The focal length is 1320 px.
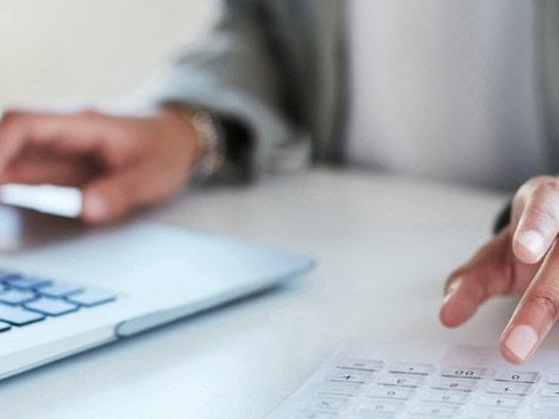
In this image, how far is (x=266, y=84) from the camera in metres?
1.13

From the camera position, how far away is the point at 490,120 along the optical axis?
3.44ft

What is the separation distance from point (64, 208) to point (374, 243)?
0.20 m

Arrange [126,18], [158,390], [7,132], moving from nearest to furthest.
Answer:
[158,390]
[7,132]
[126,18]

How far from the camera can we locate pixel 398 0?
3.49 ft

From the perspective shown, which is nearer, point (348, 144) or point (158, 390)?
point (158, 390)

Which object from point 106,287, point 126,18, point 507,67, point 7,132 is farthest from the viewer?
point 126,18

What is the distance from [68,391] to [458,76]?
1.88ft

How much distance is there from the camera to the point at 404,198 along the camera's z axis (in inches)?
36.7

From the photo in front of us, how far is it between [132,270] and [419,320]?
0.16 meters

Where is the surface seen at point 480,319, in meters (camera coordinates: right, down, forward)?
(0.10, 0.05, 0.65)

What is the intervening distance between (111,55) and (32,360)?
1.54 meters

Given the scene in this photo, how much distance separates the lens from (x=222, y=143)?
100cm

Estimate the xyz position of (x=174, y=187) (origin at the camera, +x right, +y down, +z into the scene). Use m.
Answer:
(-0.07, -0.02, 0.91)

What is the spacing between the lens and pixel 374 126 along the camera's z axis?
1.10 m

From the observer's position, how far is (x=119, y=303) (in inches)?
24.9

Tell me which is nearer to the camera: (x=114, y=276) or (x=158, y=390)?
(x=158, y=390)

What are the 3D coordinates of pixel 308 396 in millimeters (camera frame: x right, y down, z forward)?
(11, 72, 503)

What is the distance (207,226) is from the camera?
0.86m

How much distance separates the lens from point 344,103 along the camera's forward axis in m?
1.12

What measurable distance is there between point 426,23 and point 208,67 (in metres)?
0.18

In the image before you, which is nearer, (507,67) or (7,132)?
(7,132)

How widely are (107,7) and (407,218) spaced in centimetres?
127
